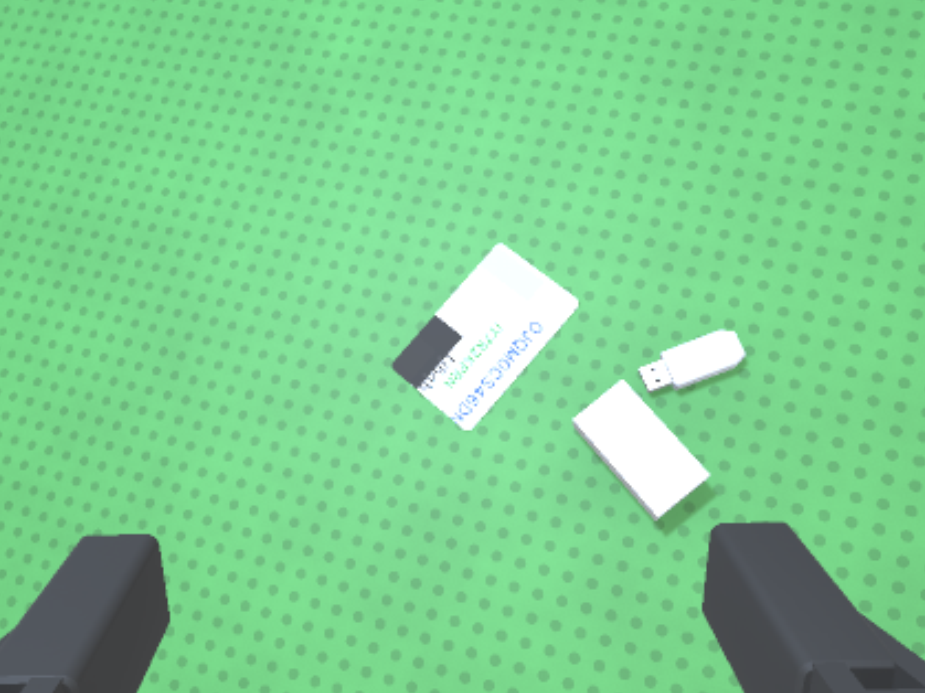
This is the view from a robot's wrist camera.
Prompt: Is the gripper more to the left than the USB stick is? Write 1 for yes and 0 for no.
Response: 1

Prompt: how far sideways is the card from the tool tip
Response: 2.8 cm right, roughly.

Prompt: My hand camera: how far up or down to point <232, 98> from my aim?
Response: Go 4.7 cm up.

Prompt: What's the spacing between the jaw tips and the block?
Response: Around 28.7 cm to the block.

